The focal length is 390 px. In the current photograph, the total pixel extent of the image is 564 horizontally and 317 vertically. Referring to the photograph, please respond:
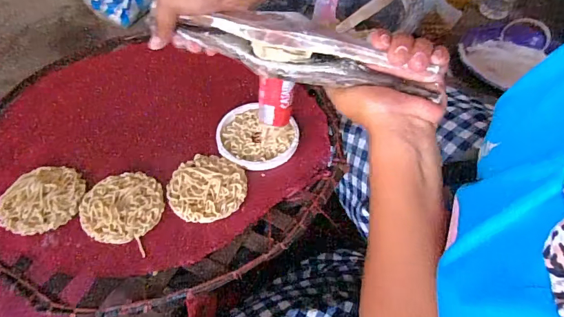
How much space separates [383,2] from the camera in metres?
0.63

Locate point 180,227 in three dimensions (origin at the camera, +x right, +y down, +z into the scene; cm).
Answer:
(-9.8, 6.7, 36.8)

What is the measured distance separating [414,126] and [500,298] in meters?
0.15

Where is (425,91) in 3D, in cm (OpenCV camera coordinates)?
(11.8, -5.5, 32.6)

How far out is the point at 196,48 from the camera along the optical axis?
387 mm

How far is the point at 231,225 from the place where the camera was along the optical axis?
1.210ft

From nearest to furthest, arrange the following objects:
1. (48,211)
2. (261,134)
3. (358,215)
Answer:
(48,211), (261,134), (358,215)

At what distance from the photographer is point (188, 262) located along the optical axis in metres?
0.34

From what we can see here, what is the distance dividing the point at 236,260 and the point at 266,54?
18.7 centimetres

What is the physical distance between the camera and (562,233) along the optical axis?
187mm

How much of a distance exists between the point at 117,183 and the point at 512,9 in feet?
3.07

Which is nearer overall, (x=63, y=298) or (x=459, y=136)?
(x=63, y=298)

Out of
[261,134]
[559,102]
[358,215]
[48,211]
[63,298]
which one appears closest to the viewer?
[559,102]

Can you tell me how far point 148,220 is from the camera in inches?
14.18

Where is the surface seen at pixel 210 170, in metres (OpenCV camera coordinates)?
(-0.073, 0.012, 0.390)

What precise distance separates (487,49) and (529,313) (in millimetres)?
814

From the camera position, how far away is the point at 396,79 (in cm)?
33.6

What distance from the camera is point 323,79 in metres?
0.34

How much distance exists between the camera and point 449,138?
1.516 ft

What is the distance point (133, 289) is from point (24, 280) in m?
0.10

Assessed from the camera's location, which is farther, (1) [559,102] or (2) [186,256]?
(2) [186,256]

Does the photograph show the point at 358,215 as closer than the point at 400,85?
No

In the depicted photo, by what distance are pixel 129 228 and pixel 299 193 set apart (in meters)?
0.16
